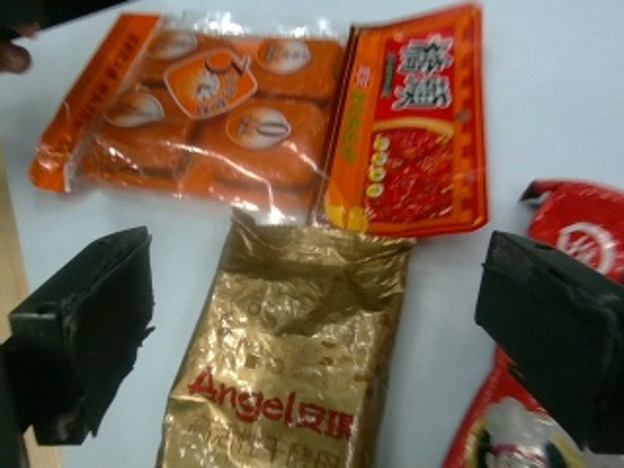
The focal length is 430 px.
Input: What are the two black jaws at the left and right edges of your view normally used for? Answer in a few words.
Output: Gripping and holding objects
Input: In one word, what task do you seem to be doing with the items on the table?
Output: Grasping
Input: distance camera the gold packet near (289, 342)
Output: Seen from the camera, the gold packet near (289, 342) lies at a depth of 17 cm.
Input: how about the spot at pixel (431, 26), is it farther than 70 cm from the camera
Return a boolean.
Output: false
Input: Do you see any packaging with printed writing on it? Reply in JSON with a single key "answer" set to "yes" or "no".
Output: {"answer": "yes"}
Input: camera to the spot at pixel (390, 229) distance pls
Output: The photo places the spot at pixel (390, 229) at a depth of 22 cm.
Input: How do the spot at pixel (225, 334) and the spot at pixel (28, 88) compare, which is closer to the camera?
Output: Comparing how far the spot at pixel (225, 334) and the spot at pixel (28, 88) are from the camera, the nearer is the spot at pixel (225, 334).
